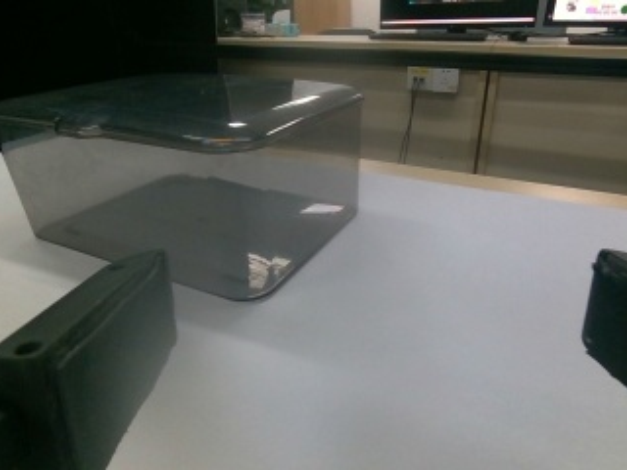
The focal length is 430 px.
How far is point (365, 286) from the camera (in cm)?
27.3
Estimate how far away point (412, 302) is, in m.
0.258
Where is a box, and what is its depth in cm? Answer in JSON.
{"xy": [191, 177], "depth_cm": 22.9}
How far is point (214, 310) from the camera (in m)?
0.253
